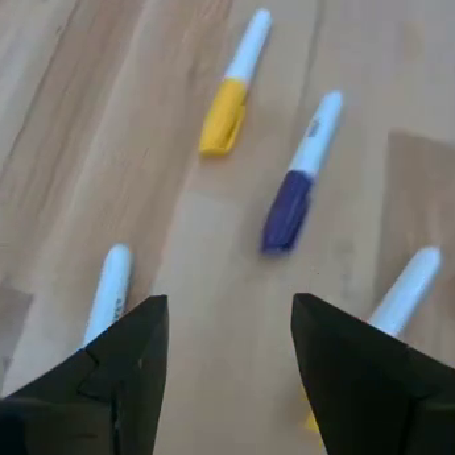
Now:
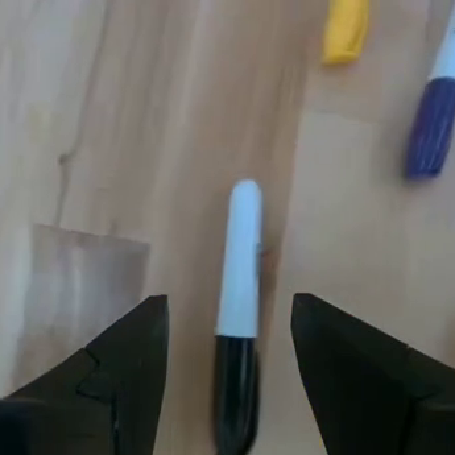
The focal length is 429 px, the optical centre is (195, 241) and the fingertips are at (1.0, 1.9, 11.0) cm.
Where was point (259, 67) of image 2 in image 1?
[148, 153]
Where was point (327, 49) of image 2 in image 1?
[202, 143]
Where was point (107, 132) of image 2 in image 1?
[15, 199]
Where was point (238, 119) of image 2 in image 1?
[124, 194]
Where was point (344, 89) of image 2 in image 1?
[219, 175]
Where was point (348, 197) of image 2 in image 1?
[211, 266]
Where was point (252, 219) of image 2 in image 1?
[118, 277]
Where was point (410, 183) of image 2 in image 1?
[267, 258]
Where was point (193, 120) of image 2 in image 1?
[87, 193]
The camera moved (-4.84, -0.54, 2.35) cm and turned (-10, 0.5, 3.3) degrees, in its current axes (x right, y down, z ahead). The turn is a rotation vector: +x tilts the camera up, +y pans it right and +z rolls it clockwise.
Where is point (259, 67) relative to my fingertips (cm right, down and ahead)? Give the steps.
Same point in image 1: (148, 153)
Lens distortion: small
Without the rotation = (148, 153) rotated by (10, -0.5, -3.3) degrees = (134, 74)
Parallax in x = 134 - 259 = -125 px
Pixels from centre = 134 - 195 = -61 px
Depth = (focal length × move right - pixels from centre × move ahead) / parallax = (429 × (-4.84) - (-61) × 2.35) / (-125) = (-2076.36 - (-143.35)) / (-125) = -1933.01 / (-125) = 15.5 cm
Right of the camera = (x - centre x) × depth / focal length = (259 - 195) × 15.5 / 429 = 2.3 cm
Down from the camera = (y - centre y) × depth / focal length = (67 - 241) × 15.5 / 429 = -6.3 cm
Offset = (right, down, depth) - fingertips = (2.3, -6.3, 15.5) - (1.0, 1.9, 11.0) = (1.3, -8.2, 4.5) cm
Would the fingertips close on that exact spot? no
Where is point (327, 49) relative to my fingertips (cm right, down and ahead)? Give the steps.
Same point in image 1: (202, 143)
Lens distortion: small
Without the rotation = (202, 143) rotated by (10, -0.5, -3.3) degrees = (190, 60)
Parallax in x = 190 - 327 = -137 px
Pixels from centre = 190 - 195 = -5 px
Depth = (focal length × move right - pixels from centre × move ahead) / parallax = (429 × (-4.84) - (-5) × 2.35) / (-137) = (-2076.36 - (-11.75)) / (-137) = -2064.61 / (-137) = 15.1 cm
Right of the camera = (x - centre x) × depth / focal length = (327 - 195) × 15.1 / 429 = 4.6 cm
Down from the camera = (y - centre y) × depth / focal length = (49 - 241) × 15.1 / 429 = -6.8 cm
Offset = (right, down, depth) - fingertips = (4.6, -6.8, 15.1) - (1.0, 1.9, 11.0) = (3.6, -8.7, 4.1) cm
Would the fingertips close on that exact spot? no
